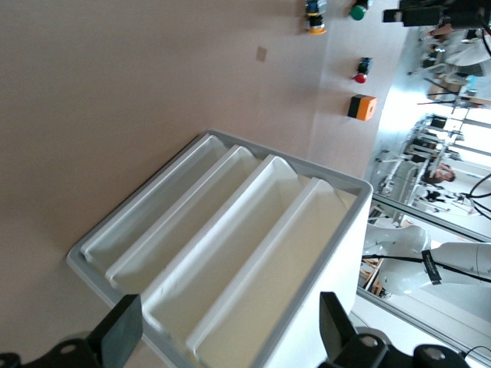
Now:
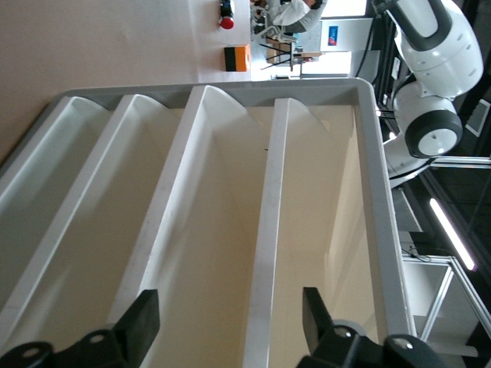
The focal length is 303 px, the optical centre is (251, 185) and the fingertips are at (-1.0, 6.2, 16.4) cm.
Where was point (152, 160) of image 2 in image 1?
[237, 183]
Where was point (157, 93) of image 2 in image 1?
[253, 148]
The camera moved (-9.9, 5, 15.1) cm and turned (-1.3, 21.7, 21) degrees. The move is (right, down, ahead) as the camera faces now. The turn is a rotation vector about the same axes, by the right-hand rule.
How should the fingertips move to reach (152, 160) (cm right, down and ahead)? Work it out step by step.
Match in image 1: (237, 183)
Lens distortion: small
With the camera's turn undone = (237, 183) rotated by (1.3, -21.7, -21) degrees = (116, 204)
Shift in y = 204 - 160 = 44 px
Pixels from centre = 204 - 185 = 19 px
Depth = (focal length × move down - pixels from centre × move ahead) / shift = (303 × 5 - 19 × 15.1) / 44 = (1515 - 286.9) / 44 = 1228.1 / 44 = 27.9 cm
Right of the camera = (x - centre x) × depth / focal length = (152 - 251) × 27.9 / 303 = -9.1 cm
Down from the camera = (y - centre y) × depth / focal length = (160 - 185) × 27.9 / 303 = -2.3 cm
Offset = (right, down, depth) - fingertips = (-9.1, -2.3, 27.9) - (-1.0, 6.2, 16.4) = (-8.1, -8.5, 11.5) cm
Between the fingers? no
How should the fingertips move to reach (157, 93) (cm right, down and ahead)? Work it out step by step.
Match in image 1: (253, 148)
Lens distortion: small
With the camera's turn undone = (253, 148) rotated by (1.3, -21.7, -21) degrees = (119, 162)
Shift in y = 162 - 93 = 69 px
Pixels from centre = 162 - 185 = -23 px
Depth = (focal length × move down - pixels from centre × move ahead) / shift = (303 × 5 - (-23) × 15.1) / 69 = (1515 - (-347.3)) / 69 = 1862.3 / 69 = 27.0 cm
Right of the camera = (x - centre x) × depth / focal length = (157 - 251) × 27.0 / 303 = -8.4 cm
Down from the camera = (y - centre y) × depth / focal length = (93 - 185) × 27.0 / 303 = -8.2 cm
Offset = (right, down, depth) - fingertips = (-8.4, -8.2, 27.0) - (-1.0, 6.2, 16.4) = (-7.4, -14.4, 10.6) cm
Between the fingers? no
